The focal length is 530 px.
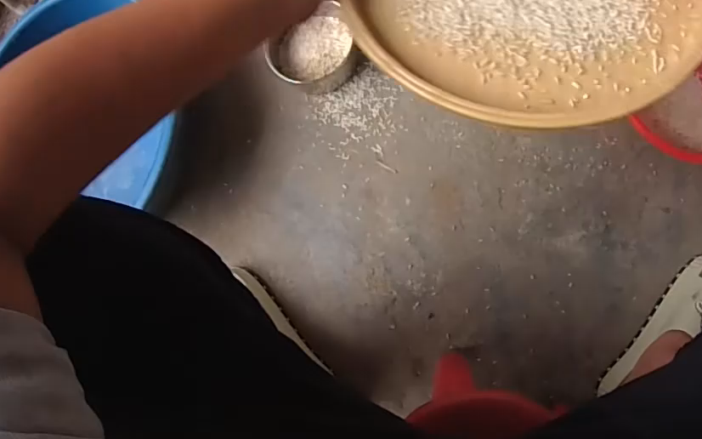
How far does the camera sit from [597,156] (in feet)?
2.087

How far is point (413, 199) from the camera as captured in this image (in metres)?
0.680

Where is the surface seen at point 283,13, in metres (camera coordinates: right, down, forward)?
(-0.043, -0.120, 0.293)

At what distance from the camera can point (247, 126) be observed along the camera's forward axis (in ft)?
2.364

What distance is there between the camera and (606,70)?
0.905 ft

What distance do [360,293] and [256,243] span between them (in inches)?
6.21

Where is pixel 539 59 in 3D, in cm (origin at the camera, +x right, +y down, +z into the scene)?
(11.2, -9.4, 28.7)

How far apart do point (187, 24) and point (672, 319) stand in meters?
0.611

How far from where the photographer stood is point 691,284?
0.555m

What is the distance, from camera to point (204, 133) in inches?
28.35

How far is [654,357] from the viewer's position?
0.537 m

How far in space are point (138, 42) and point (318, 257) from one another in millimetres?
482

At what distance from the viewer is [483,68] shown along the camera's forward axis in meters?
0.294

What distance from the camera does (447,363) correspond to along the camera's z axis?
641 millimetres

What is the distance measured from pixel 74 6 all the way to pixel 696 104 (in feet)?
2.970

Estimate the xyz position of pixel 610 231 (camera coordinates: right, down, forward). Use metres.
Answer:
(0.333, 0.025, 0.623)
